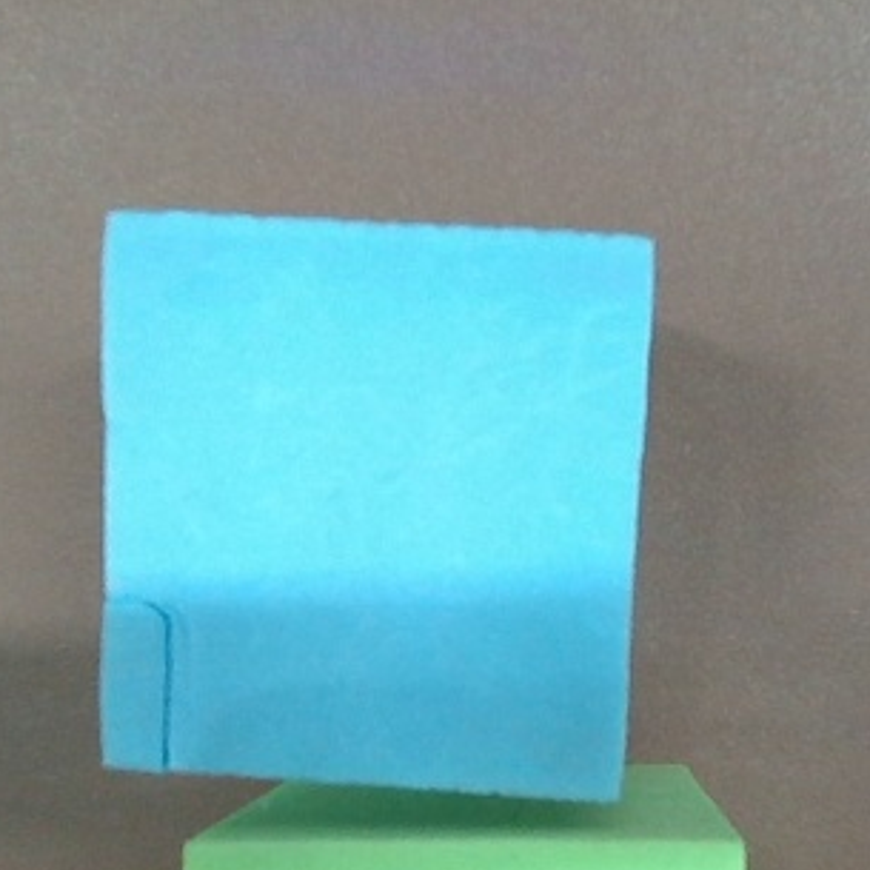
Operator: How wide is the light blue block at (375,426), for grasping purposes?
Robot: 5.2 cm
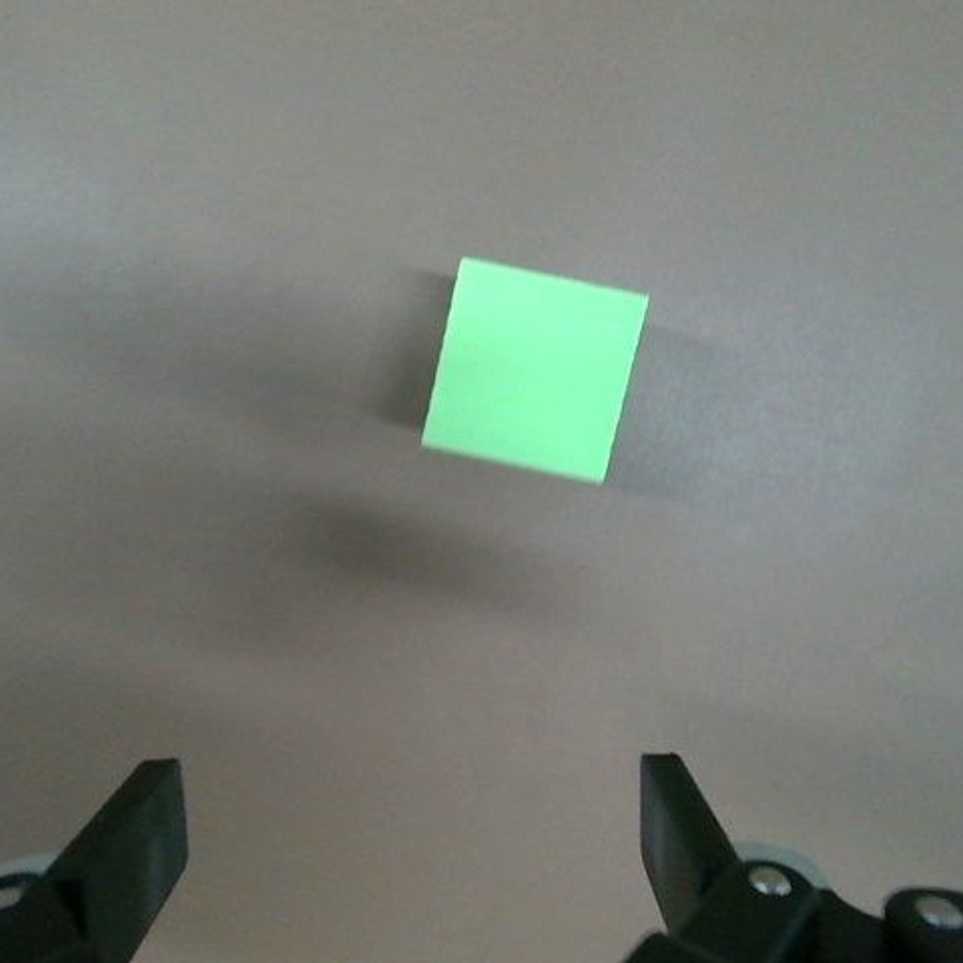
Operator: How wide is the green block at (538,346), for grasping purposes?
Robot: 5.9 cm
